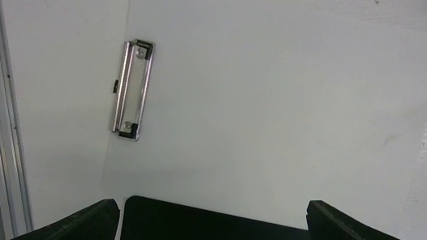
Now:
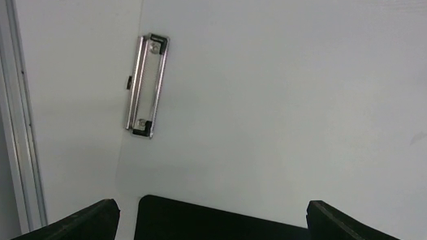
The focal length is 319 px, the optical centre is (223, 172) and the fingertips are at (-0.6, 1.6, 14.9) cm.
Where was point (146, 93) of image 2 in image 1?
[132, 97]
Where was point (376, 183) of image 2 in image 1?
[353, 183]
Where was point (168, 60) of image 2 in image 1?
[154, 65]
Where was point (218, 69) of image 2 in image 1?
[202, 74]
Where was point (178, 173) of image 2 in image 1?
[163, 174]
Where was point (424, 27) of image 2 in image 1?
[394, 36]
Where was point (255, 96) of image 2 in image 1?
[237, 100]
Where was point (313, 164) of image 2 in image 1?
[293, 165]
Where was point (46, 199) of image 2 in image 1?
[32, 204]
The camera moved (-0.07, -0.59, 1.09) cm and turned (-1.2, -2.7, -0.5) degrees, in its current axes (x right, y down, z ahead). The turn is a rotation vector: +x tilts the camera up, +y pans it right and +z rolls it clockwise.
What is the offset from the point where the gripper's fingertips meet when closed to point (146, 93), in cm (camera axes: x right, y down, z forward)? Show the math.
Match in image 1: (132, 97)
Lens distortion: small
With the camera's turn undone = (132, 97) rotated by (1.2, 2.7, 0.5) degrees = (148, 90)
Disparity in y = 90 - 93 = -3 px, too small to triangulate
Estimated depth: about 30.4 cm
Right of the camera = (x - centre x) * depth / focal length = (146 - 223) * 30.4 / 319 = -7.3 cm
Down from the camera = (y - centre y) * depth / focal length = (93 - 172) * 30.4 / 319 = -7.5 cm
From the fingertips = (right, down, depth) - fingertips = (-7.3, -7.5, 30.4) - (-0.6, 1.6, 14.9) = (-6.7, -9.1, 15.5) cm
Is that point where the fingertips would close? no
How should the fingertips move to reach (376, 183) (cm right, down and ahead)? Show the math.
Match in image 1: (353, 183)
Lens distortion: small
With the camera's turn undone = (353, 183) rotated by (1.2, 2.7, 0.5) degrees = (371, 178)
Disparity in x = 371 - 376 = -5 px, too small to triangulate
Estimated depth: about 29.8 cm
Right of the camera = (x - centre x) * depth / focal length = (376 - 223) * 29.8 / 319 = 14.3 cm
Down from the camera = (y - centre y) * depth / focal length = (183 - 172) * 29.8 / 319 = 1.0 cm
From the fingertips = (right, down, depth) - fingertips = (14.3, 1.0, 29.8) - (-0.6, 1.6, 14.9) = (14.9, -0.6, 14.9) cm
Is that point where the fingertips would close? no
